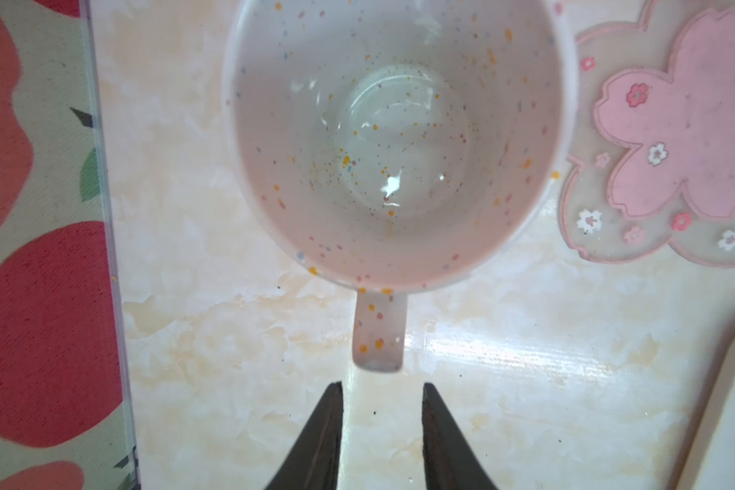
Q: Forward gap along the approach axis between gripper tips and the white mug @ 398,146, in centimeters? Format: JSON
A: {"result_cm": 10.5}
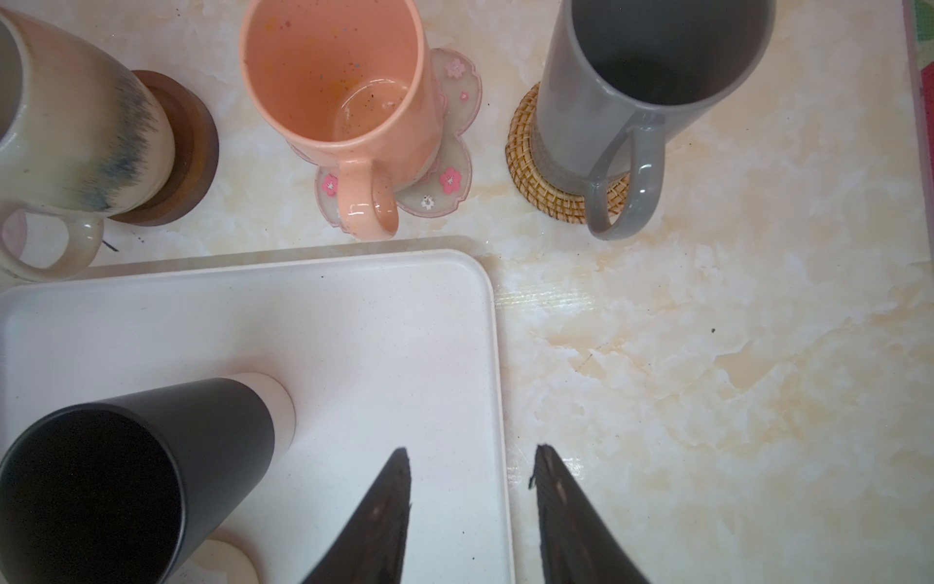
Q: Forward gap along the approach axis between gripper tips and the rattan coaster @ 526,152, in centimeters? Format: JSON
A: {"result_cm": 19.3}
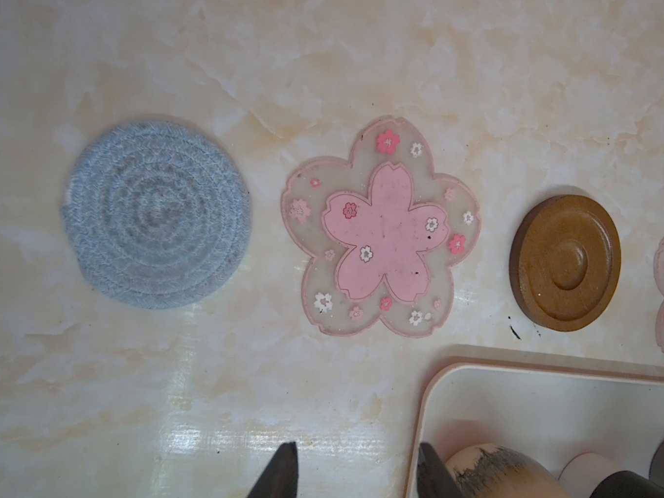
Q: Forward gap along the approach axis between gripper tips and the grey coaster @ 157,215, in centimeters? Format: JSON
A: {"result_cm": 13.6}
